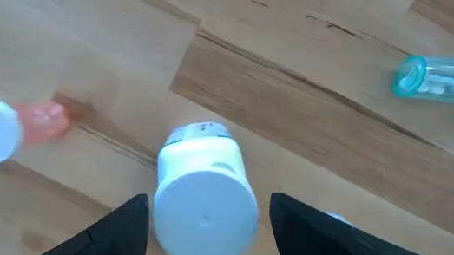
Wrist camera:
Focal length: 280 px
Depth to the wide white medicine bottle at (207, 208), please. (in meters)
It's 0.098 m away.
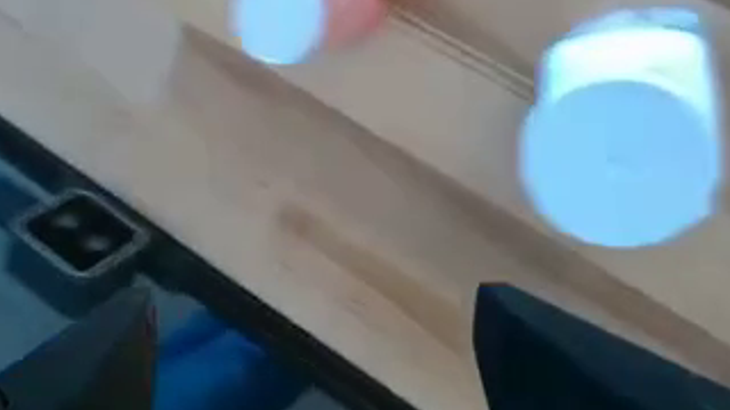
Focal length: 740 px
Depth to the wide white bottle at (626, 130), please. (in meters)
It's 0.156 m away.
